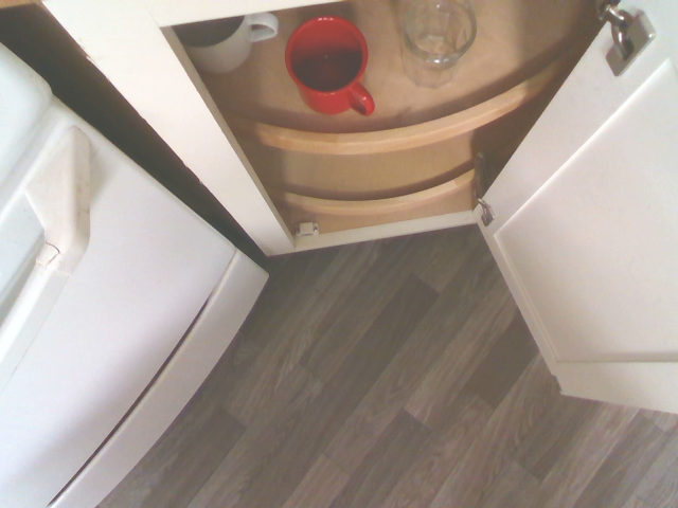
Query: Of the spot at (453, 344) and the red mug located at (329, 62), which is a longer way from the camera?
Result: spot at (453, 344)
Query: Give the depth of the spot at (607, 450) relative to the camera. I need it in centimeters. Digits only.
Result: 117.5
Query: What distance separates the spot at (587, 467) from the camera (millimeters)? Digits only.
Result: 1174
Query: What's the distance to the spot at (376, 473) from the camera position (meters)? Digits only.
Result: 1.192
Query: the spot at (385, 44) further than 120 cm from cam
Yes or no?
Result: no
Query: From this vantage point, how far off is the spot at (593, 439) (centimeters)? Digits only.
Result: 118.0
